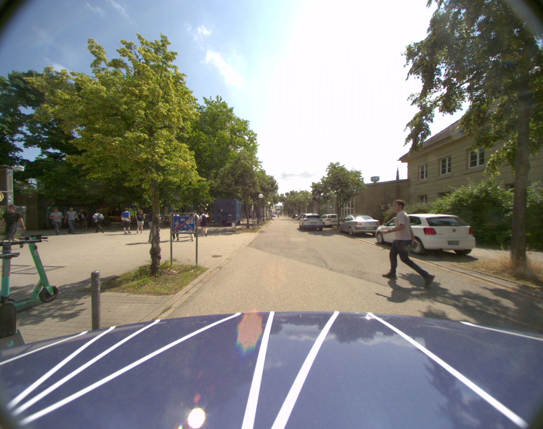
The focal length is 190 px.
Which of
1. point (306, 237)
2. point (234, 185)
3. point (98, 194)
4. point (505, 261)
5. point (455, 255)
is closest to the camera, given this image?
point (505, 261)

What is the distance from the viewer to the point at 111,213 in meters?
25.8

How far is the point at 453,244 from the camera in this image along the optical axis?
605cm

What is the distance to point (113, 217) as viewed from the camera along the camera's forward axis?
25.1 metres

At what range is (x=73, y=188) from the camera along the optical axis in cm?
1710

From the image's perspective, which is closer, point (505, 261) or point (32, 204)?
point (505, 261)

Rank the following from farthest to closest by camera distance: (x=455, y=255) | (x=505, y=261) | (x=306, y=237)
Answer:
(x=306, y=237) → (x=455, y=255) → (x=505, y=261)

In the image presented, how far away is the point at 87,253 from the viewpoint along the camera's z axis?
7.82 m

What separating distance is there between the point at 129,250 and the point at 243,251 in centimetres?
503

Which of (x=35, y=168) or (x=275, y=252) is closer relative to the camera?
(x=275, y=252)

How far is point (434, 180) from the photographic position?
18.0 m

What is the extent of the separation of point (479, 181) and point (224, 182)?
19259 millimetres

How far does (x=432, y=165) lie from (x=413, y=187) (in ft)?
10.5

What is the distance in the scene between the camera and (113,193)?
1822 centimetres

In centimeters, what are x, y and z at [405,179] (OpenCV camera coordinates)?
(1489, -411, 2132)

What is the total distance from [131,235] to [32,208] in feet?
39.4

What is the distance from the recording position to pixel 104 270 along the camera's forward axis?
218 inches

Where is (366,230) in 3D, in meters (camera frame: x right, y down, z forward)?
(5.82, 0.89, 11.82)

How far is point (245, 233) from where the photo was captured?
52.7 feet

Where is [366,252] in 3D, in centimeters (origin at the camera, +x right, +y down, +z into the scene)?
(393, 151, 802)

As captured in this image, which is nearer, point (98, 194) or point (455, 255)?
point (455, 255)

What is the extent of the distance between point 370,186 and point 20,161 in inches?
1392

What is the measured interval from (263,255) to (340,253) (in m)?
3.22
